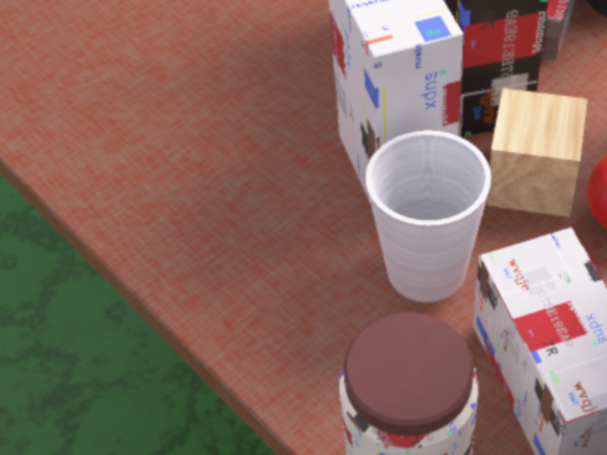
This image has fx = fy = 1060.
The photo places the cube at 536,152 at a depth of 0.695 meters.
Seen from the camera, point 541,40 lies at a depth of 0.726 meters.
The jar at 409,418 lies at roughly 0.507 meters from the camera.
Point 417,266 has a depth from the camera of 0.661 meters.
Measured from the camera, point 426,48 is 0.625 meters away.
